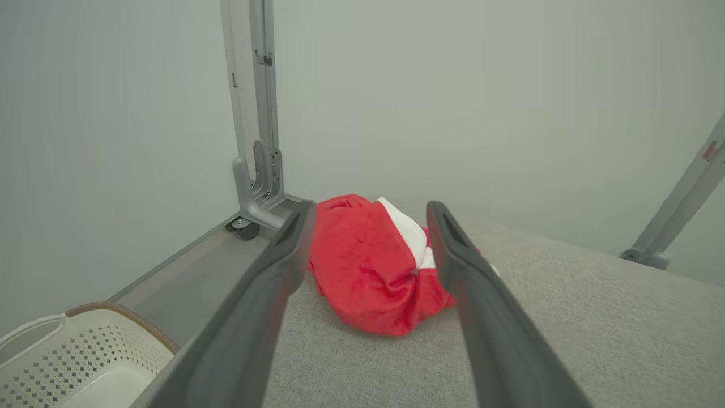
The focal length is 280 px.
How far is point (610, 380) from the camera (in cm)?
21.0
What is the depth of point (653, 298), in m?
0.291
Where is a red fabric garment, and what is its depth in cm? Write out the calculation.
Position in the image: (383, 296)
Endpoints: (327, 300), (404, 239)
Span in the image = sqrt((404 - 327)^2 + (300 - 239)^2) = 98 px
Physical span ≈ 8.5 cm
Depth = focal length * physical span / span in the image = 280 * 8.5 / 98 = 24.3 cm
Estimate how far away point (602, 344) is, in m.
0.238
